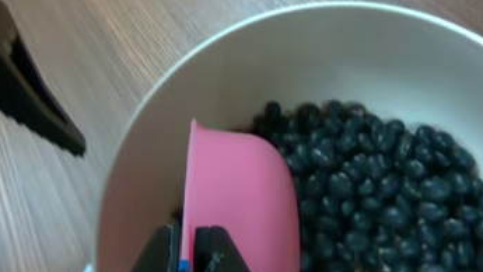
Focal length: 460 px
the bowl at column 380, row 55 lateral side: right
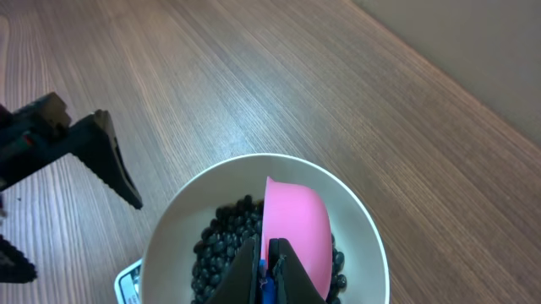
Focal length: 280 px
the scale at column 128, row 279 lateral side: left
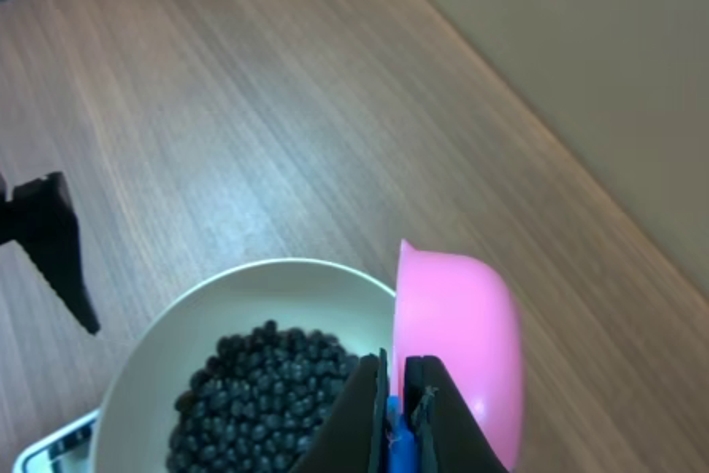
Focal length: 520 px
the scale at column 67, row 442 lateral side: left
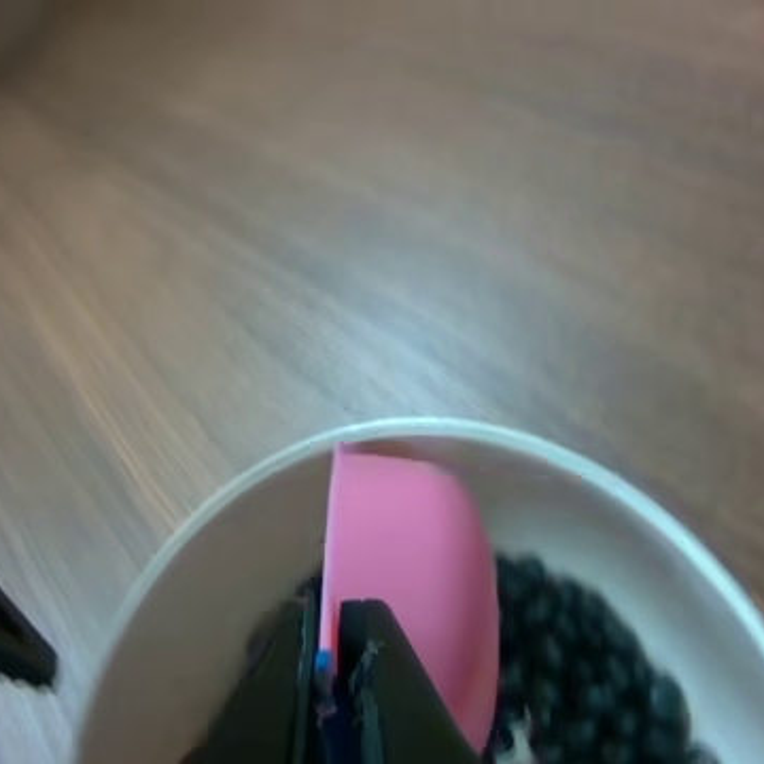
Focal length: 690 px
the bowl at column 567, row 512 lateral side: right
